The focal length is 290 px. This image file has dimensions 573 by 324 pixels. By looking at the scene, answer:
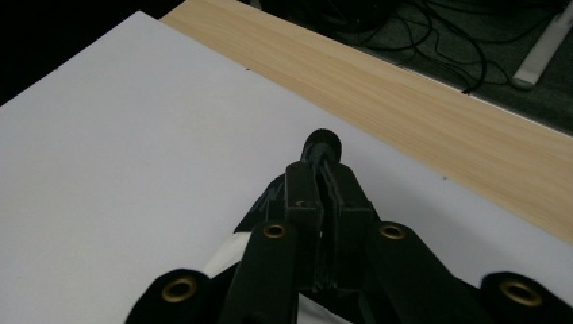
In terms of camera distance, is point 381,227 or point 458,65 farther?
point 458,65

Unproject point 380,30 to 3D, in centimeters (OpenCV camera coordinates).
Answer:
(41.6, -58.2, 129.1)

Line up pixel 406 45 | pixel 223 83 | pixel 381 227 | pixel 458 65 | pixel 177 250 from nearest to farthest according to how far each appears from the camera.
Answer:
pixel 381 227 < pixel 177 250 < pixel 223 83 < pixel 458 65 < pixel 406 45

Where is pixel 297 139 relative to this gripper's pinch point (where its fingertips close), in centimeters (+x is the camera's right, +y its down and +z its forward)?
(0.1, -2.5, 12.8)

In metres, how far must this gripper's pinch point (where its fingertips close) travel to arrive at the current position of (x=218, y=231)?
0.119

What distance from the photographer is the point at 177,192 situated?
230mm

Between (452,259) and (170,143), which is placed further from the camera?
(170,143)

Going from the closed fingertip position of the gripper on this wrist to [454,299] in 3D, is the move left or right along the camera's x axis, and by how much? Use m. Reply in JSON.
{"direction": "right", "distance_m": 0.020}

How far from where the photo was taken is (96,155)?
0.266 meters

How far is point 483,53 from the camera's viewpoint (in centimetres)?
113.6

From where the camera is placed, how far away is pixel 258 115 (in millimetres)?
260

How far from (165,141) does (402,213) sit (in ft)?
0.668

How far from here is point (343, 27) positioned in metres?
1.312

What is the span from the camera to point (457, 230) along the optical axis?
0.611ft

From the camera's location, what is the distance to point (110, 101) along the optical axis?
0.984 feet

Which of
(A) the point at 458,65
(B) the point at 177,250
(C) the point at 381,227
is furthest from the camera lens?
(A) the point at 458,65

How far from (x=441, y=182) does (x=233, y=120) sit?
17.3 cm

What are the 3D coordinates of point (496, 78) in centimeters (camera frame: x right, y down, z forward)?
(77.1, -30.4, 106.8)

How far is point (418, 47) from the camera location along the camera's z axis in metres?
1.206

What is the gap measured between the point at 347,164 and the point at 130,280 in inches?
6.87

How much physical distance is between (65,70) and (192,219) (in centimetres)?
26.9

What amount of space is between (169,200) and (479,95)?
45.91 inches

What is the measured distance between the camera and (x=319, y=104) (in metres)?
0.284

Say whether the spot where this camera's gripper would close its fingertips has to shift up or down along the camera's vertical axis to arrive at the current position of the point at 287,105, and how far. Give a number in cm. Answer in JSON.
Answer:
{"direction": "up", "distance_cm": 5.6}

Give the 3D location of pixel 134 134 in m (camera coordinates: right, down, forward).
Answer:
(-0.141, -0.026, 0.272)

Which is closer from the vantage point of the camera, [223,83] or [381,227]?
[381,227]

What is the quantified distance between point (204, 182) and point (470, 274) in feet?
0.623
